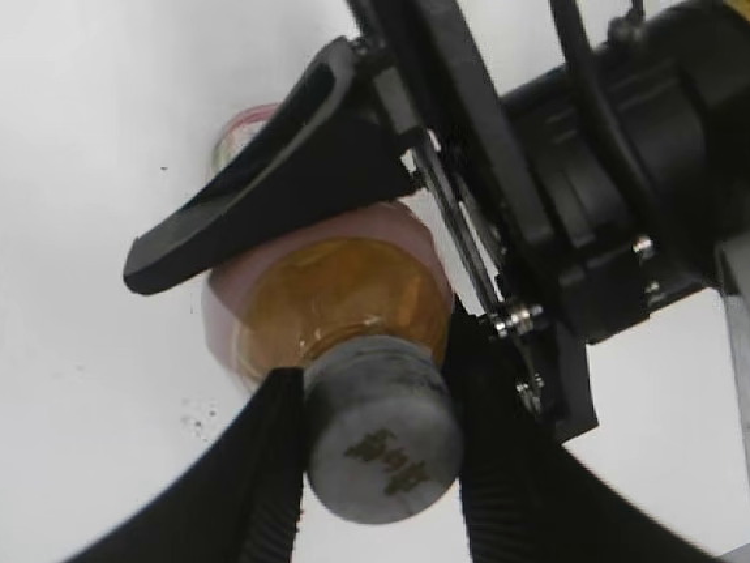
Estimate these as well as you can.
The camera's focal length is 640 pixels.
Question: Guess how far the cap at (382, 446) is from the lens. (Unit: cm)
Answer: Roughly 10.5 cm from the viewpoint.

